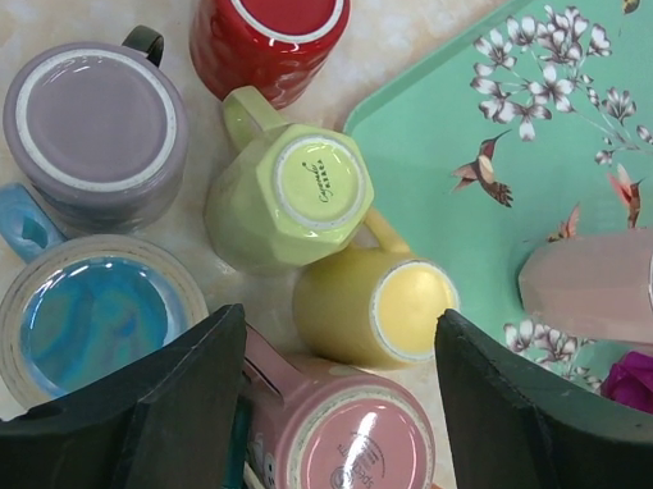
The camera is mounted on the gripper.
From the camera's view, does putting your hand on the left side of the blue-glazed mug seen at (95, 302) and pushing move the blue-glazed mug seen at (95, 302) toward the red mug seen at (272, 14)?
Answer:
yes
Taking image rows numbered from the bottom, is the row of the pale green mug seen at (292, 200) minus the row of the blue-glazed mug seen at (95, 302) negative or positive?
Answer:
positive
